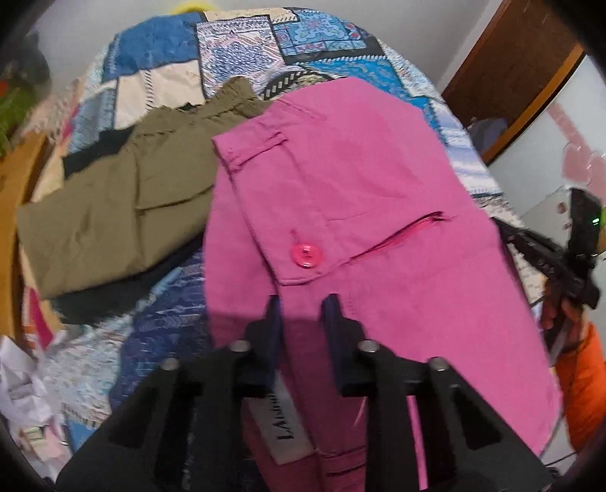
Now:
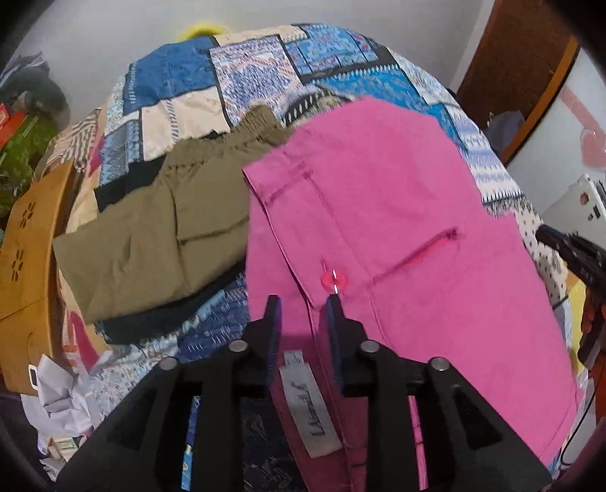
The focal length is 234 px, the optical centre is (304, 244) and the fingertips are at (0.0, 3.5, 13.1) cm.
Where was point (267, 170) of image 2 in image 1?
[239, 138]
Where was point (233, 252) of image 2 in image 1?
[193, 223]
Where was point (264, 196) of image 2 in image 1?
[233, 164]
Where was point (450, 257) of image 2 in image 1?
[433, 241]
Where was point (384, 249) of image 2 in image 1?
[363, 225]
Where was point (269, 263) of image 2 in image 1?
[231, 235]
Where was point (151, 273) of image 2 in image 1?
[108, 245]
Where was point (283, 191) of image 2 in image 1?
[254, 159]
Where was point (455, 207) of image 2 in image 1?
[440, 191]
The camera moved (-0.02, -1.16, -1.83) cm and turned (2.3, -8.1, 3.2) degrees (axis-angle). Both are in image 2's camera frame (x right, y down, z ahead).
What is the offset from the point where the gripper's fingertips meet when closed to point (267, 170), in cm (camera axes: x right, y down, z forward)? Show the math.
In image 1: (239, 138)
Lens distortion: too large to triangulate
Estimated depth ≈ 19.8 cm
Right of the camera ≈ -3.3 cm
Down from the camera ≈ -6.5 cm
From the fingertips = (right, down, depth) − fingertips = (-3.3, -6.5, 19.8) − (0.0, 3.5, 13.1) = (-3.3, -10.0, 6.7) cm
Between the fingers? no
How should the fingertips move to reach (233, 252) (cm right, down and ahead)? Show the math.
In image 1: (193, 223)
Lens distortion: small
Without the rotation = (193, 223) rotated by (-2.3, 8.1, -3.2) degrees = (231, 238)
Shift in y = 238 − 252 = -14 px
Pixels from centre = 238 − 244 = -6 px
Depth = (focal length × move down − pixels from centre × move ahead) ÷ shift = (234 × (-1.16) − (-6) × (-1.83)) ÷ (-14) = (-271.44 − 10.98) ÷ (-14) = -282.42 ÷ (-14) = 20.2 cm
Right of the camera ≈ -6.3 cm
Down from the camera ≈ 0.7 cm
From the fingertips = (right, down, depth) − fingertips = (-6.3, 0.7, 20.2) − (0.0, 3.5, 13.1) = (-6.3, -2.8, 7.1) cm
Between the fingers? no
